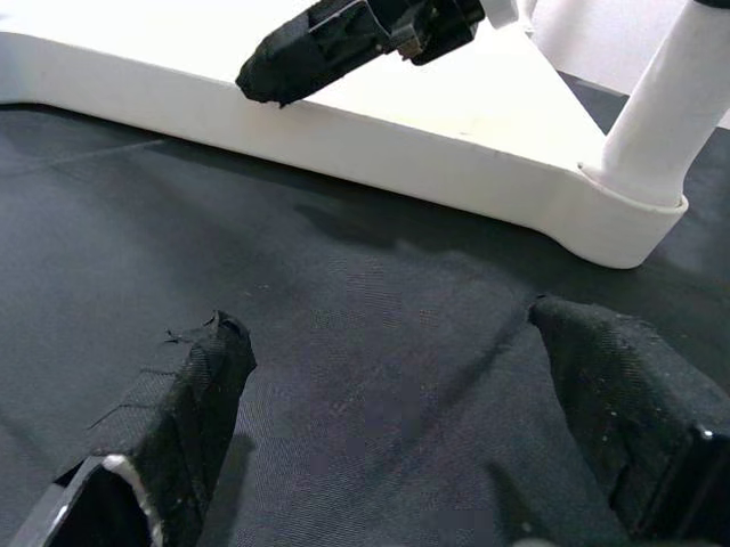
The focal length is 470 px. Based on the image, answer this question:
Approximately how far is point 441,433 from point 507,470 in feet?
0.077

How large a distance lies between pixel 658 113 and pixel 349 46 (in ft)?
0.431

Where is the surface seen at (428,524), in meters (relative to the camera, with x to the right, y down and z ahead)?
(0.018, 0.073, 0.134)

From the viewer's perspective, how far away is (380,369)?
0.569 ft

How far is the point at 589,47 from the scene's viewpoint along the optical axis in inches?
25.01

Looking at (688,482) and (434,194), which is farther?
(434,194)

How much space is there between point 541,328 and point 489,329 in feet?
0.312

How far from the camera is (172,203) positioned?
8.80 inches

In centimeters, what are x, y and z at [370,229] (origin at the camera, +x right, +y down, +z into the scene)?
(0.3, -2.1, 23.7)

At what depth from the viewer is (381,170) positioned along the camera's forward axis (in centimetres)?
24.8

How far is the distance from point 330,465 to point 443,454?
38mm

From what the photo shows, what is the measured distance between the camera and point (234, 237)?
0.704 ft

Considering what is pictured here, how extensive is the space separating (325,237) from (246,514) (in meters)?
0.131

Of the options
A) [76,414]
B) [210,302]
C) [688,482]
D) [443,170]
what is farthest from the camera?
[443,170]

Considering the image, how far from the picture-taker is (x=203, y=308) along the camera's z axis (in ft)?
0.588

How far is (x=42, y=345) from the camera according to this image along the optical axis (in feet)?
0.506

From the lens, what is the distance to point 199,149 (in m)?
0.263

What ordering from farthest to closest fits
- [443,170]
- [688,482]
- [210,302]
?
[443,170], [210,302], [688,482]

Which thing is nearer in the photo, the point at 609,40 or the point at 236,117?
the point at 236,117

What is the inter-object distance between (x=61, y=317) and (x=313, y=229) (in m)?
0.110

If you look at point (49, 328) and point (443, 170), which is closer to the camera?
point (49, 328)

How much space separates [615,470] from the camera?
7.4 centimetres

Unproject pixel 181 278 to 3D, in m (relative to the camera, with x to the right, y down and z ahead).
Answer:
(-0.074, 0.003, 0.189)
